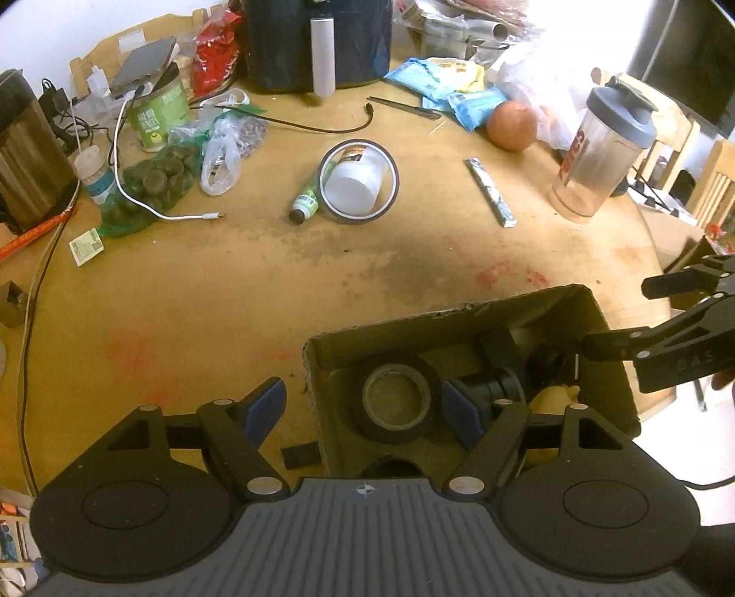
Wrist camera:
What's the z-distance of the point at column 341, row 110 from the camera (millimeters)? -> Looks like 472 mm.
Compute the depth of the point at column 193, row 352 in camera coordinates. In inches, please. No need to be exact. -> I'd say 11 in.
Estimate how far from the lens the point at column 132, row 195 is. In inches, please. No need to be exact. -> Approximately 13 in.
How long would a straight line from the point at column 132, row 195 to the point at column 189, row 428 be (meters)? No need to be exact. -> About 0.36 m apart.
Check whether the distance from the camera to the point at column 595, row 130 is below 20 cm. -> no
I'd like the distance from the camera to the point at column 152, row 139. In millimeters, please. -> The depth is 398 mm.
